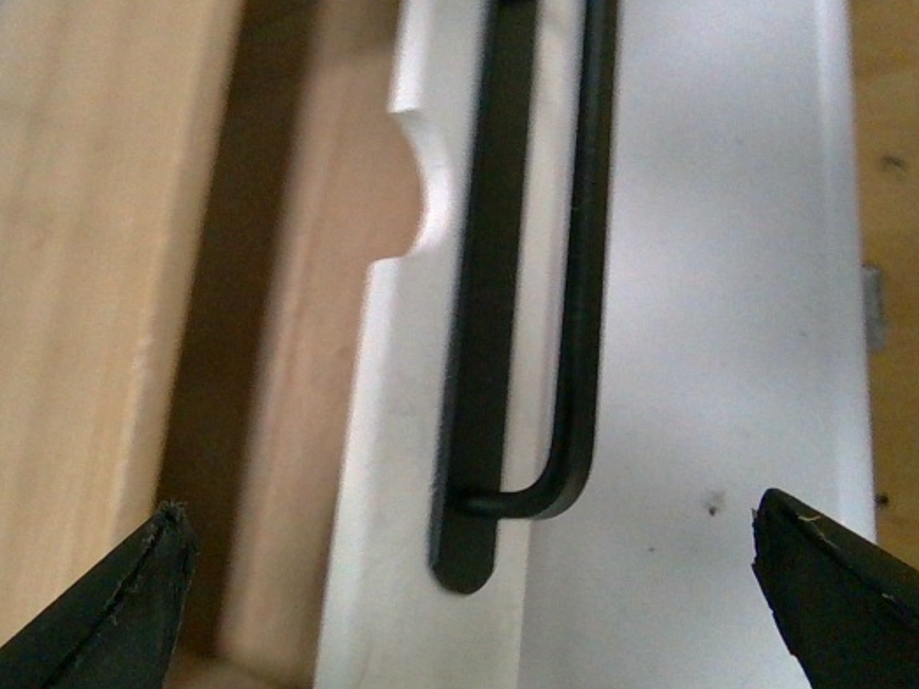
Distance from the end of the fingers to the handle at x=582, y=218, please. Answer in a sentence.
Measured from the fingertips, the handle at x=582, y=218 is 10.3 cm away.

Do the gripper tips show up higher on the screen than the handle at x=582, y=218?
No.

